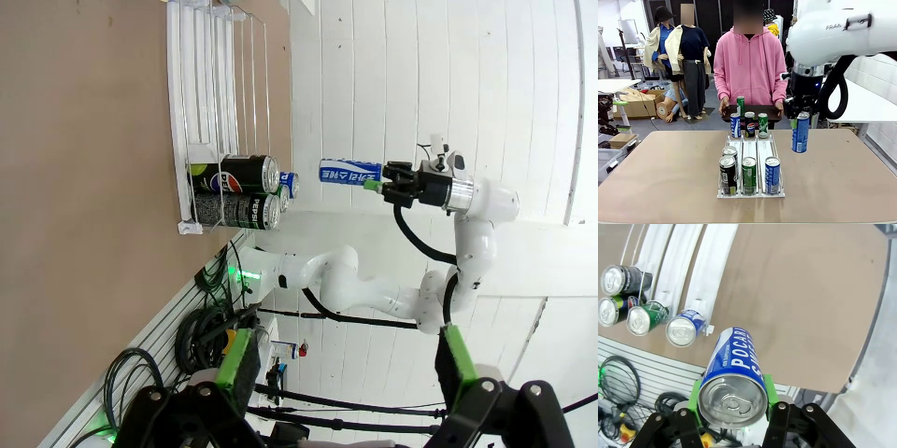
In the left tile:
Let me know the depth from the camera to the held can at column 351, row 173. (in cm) I'd estimate 69.2 centimeters.
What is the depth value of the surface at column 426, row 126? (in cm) Approximately 176.1 centimeters.
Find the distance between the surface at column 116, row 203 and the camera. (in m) Its depth is about 0.368 meters.
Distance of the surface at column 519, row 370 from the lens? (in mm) I'd say 2085 millimeters.
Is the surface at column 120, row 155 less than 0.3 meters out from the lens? No.
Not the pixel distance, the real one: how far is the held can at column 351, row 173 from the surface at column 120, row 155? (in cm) roughly 46.1 centimeters
